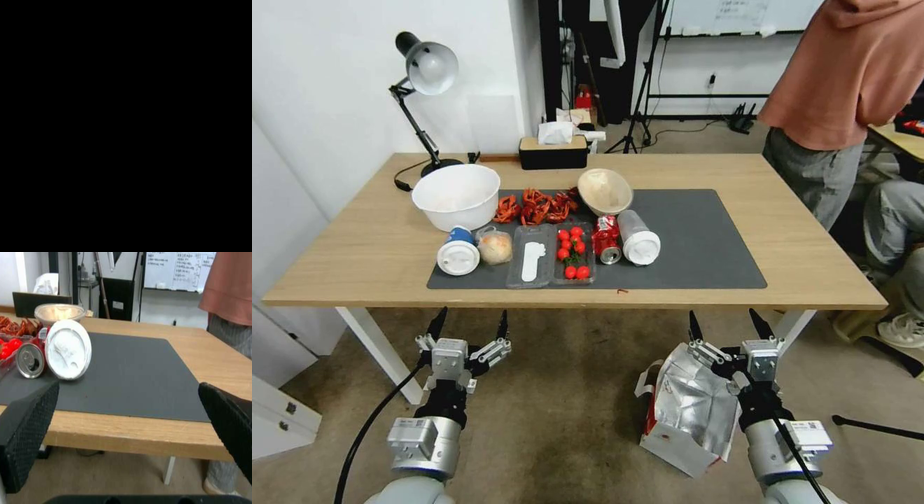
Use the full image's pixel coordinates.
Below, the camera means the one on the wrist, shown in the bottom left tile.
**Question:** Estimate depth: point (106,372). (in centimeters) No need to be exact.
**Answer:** I'd estimate 37 centimeters.

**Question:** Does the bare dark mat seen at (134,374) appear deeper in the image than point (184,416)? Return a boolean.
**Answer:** true

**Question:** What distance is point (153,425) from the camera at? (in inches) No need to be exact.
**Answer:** Roughly 10 inches from the viewpoint.

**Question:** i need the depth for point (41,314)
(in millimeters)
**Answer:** Its depth is about 480 millimeters.

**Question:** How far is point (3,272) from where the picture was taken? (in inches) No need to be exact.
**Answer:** It's roughly 28 inches from the lens.

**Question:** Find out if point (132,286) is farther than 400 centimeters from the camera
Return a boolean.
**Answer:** false

